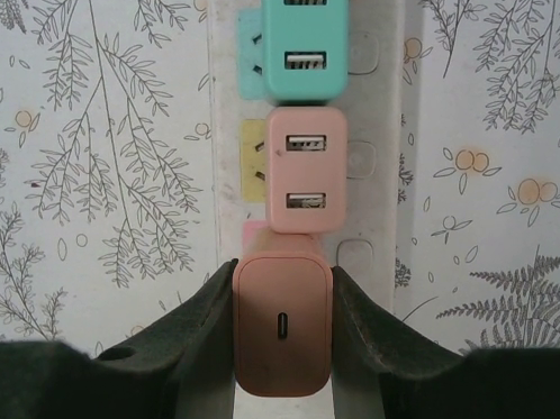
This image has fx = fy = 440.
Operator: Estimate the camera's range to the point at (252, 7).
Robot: The range from the camera to the point at (252, 7) is 17.0 cm.
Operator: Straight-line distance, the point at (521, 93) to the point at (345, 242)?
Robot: The real-world distance between the point at (521, 93) and the point at (345, 242) is approximately 11.6 cm.
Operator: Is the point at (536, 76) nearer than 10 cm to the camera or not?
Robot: no
